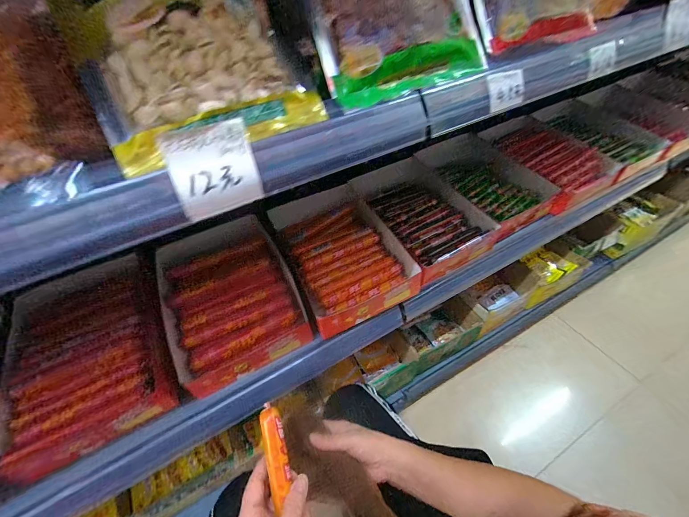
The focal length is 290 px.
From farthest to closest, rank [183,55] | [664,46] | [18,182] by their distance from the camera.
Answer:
1. [664,46]
2. [183,55]
3. [18,182]

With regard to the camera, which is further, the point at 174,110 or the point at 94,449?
the point at 94,449

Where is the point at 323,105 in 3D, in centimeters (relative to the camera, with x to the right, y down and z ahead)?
(-1.8, -13.5, 25.6)

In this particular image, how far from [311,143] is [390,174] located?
1.444 ft

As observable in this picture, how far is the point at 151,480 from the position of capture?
58.4cm

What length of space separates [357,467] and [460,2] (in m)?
0.571

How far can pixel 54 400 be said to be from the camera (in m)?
0.393

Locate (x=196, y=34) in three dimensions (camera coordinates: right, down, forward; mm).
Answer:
(-115, -174, 227)

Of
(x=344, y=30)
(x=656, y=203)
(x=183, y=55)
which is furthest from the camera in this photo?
(x=656, y=203)

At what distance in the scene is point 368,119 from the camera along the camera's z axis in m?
0.272

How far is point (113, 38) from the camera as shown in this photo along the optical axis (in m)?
0.216

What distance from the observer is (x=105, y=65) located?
0.211m

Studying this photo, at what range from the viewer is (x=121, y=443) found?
41.3cm

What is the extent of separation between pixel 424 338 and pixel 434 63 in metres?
0.708

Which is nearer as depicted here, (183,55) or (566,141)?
(183,55)

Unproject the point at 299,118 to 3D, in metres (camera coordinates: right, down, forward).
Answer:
(-0.039, -0.120, 0.249)

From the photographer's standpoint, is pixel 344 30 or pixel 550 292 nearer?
pixel 344 30

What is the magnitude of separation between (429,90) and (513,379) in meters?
1.383

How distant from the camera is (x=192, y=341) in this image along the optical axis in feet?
1.490

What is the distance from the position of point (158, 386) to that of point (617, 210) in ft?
4.483

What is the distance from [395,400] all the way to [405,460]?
1.344ft

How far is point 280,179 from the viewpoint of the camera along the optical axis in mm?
253

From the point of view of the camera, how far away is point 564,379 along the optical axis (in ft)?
3.740
